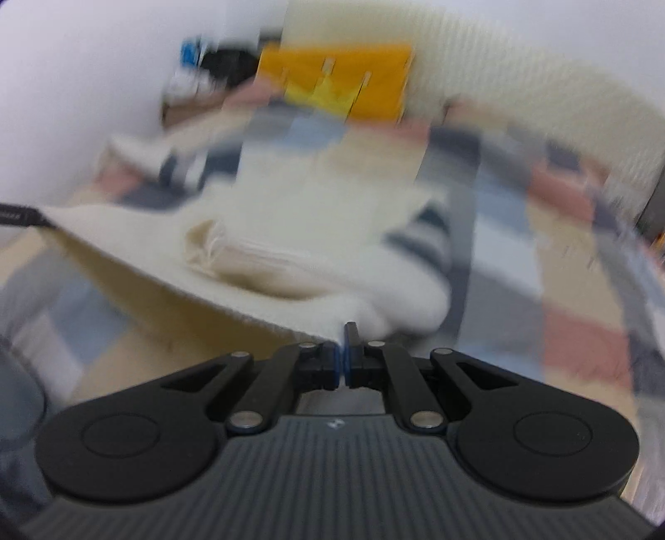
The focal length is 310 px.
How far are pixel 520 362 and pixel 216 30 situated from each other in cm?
194.4

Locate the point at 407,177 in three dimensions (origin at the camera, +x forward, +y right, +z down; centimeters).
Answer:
(76.1, 17.7, -20.8)

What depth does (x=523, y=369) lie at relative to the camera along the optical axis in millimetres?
366

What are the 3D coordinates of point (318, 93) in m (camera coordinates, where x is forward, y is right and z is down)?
(1.055, -0.074, -0.627)

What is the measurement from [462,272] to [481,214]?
0.24 m

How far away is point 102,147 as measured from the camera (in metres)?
0.65

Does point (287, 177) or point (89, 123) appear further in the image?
point (89, 123)

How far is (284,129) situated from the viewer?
0.90 meters

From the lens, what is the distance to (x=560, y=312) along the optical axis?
46.7 cm

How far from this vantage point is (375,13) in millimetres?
951

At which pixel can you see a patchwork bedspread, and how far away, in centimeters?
(572, 315), 46.4 centimeters

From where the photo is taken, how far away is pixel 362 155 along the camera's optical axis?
82.3 centimetres

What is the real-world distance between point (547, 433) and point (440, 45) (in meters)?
1.28

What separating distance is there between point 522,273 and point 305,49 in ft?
3.87

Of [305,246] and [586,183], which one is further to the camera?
[586,183]

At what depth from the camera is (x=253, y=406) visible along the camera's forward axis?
0.06 meters

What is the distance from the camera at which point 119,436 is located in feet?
0.15

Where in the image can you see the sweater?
(291, 249)

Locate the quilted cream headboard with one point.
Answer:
[519, 83]

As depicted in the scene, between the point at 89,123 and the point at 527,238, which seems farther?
the point at 89,123
